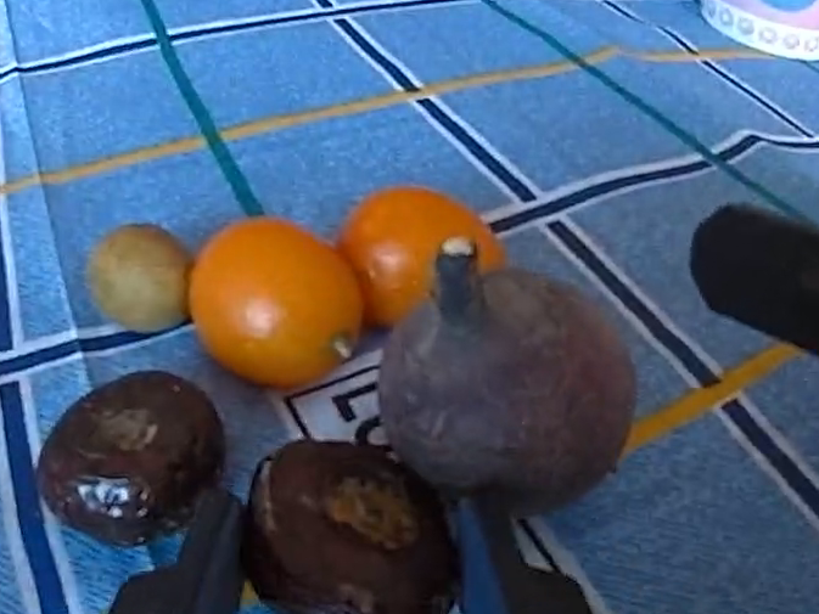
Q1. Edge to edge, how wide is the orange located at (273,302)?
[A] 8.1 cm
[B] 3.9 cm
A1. B

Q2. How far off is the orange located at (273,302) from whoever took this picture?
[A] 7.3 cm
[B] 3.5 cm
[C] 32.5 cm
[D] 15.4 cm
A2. D

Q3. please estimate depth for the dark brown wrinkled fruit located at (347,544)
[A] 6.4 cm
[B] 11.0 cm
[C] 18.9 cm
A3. B

